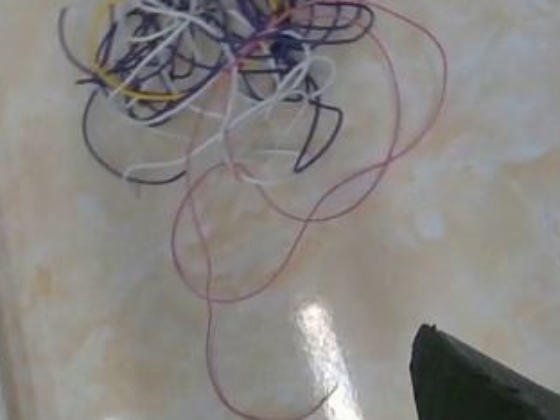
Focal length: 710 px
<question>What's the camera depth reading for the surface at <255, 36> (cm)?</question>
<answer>32.6 centimetres</answer>
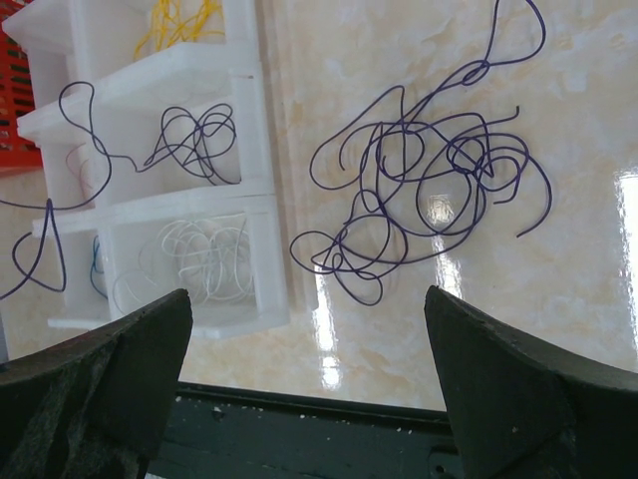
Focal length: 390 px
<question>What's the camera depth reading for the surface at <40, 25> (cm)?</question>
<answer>44.6 centimetres</answer>
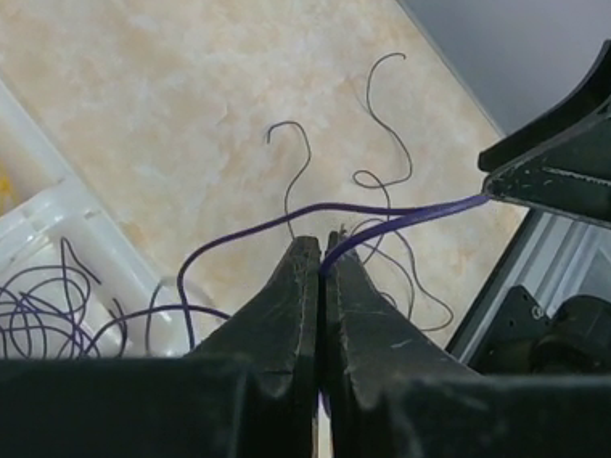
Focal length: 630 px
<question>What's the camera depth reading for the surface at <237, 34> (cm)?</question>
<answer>58.1 centimetres</answer>
